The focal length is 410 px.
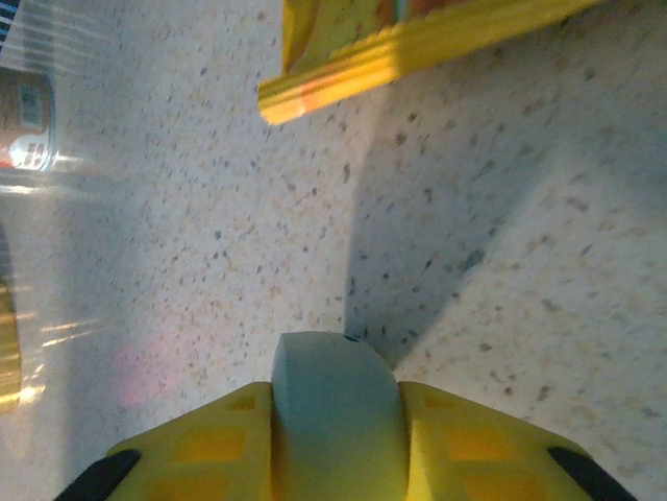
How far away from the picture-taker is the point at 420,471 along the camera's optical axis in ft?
0.20

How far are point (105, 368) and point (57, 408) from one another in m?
0.12

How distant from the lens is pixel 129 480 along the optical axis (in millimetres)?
56

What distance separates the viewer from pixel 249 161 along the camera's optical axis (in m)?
0.15

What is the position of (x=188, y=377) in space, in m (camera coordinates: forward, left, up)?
(0.195, 0.070, -0.059)

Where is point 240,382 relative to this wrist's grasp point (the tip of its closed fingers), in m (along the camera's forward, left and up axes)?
(0.074, 0.040, -0.018)

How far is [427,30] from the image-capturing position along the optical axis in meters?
0.08

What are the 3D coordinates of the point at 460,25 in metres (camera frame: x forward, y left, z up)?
(0.075, -0.023, 0.042)

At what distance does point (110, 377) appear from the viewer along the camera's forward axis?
25.9 centimetres

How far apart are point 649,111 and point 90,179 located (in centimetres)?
28.8

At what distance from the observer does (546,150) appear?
0.09 metres

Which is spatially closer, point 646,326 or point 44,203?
point 646,326

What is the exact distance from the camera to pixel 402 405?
81mm

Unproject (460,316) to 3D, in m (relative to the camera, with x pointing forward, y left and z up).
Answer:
(0.104, -0.032, -0.016)

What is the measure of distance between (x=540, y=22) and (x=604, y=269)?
4.9 cm

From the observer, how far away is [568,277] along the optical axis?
8.7 centimetres

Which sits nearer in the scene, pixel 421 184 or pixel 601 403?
pixel 601 403

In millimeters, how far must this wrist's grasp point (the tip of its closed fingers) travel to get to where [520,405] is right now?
42

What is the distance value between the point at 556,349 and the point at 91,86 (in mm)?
288

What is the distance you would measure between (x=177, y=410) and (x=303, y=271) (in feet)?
0.39

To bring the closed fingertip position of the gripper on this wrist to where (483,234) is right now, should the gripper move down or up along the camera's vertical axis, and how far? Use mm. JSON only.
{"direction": "up", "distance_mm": 40}

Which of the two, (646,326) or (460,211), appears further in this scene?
(460,211)

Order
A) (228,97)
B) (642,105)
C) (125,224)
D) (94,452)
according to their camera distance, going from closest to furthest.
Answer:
1. (642,105)
2. (228,97)
3. (125,224)
4. (94,452)

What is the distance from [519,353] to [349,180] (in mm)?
67

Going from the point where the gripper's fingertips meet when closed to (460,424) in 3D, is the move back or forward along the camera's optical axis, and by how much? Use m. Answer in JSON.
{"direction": "back", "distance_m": 0.022}

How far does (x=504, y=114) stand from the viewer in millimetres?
94

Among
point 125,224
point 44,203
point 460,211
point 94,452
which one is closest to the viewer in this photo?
point 460,211
